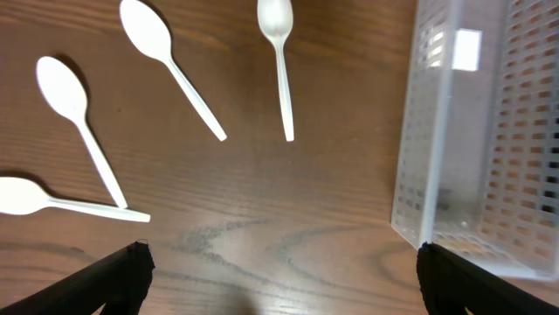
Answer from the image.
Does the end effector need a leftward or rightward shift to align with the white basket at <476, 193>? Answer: right
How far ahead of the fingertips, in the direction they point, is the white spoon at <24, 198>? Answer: 17.0 cm
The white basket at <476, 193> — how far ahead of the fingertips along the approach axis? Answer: 20.7 cm
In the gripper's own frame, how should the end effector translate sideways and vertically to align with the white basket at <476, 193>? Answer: 22.7 cm to the right / 11.0 cm down
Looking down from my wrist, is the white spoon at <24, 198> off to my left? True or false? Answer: true
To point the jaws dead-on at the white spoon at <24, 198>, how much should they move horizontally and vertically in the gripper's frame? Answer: 26.6 cm to the left / 9.2 cm down
